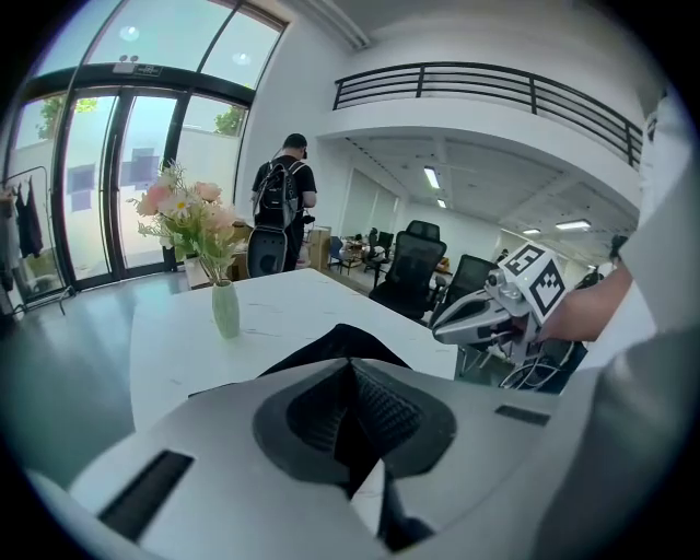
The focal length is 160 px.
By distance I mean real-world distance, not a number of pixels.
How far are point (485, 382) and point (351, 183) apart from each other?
4359 mm

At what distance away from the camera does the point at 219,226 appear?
22.3 centimetres

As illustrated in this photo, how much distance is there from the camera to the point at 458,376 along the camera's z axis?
1.203 metres

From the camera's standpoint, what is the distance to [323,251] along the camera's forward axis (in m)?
3.241

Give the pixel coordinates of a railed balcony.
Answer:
(493, 88)

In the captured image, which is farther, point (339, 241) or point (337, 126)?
point (339, 241)

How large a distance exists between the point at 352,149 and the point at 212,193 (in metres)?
4.056

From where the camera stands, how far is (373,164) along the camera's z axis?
3.873m

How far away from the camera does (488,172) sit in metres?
2.230

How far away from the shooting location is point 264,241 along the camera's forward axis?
1.128 meters

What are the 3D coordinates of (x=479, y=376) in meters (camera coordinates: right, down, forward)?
(1.250, 0.957, 1.200)

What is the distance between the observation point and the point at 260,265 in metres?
1.173

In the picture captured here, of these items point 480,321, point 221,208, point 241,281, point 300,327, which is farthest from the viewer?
point 241,281

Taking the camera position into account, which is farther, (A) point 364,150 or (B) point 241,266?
(A) point 364,150

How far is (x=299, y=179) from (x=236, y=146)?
1.949 m

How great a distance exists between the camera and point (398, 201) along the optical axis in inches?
205.70

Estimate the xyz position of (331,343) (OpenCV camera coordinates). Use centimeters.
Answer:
(-3.7, 14.5, 34.3)

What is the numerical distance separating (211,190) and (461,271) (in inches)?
70.40
